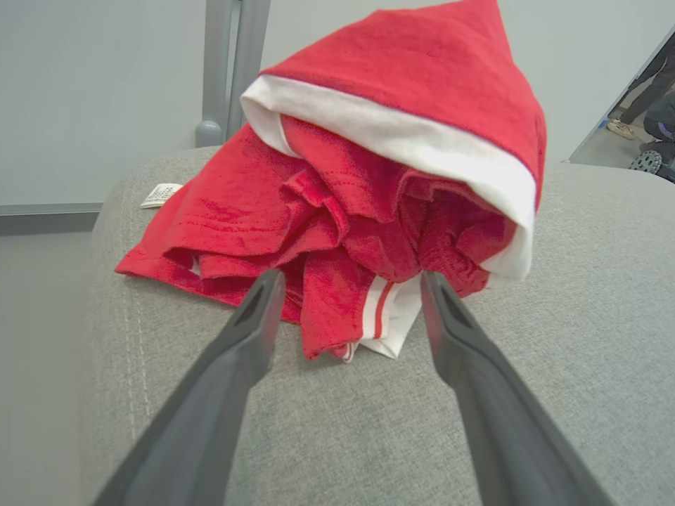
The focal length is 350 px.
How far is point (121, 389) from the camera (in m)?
0.17
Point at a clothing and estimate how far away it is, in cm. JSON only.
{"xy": [382, 211], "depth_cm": 14.1}
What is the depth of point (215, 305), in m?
0.19
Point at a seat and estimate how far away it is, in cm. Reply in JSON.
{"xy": [628, 317], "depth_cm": 26.2}
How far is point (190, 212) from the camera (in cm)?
17.0
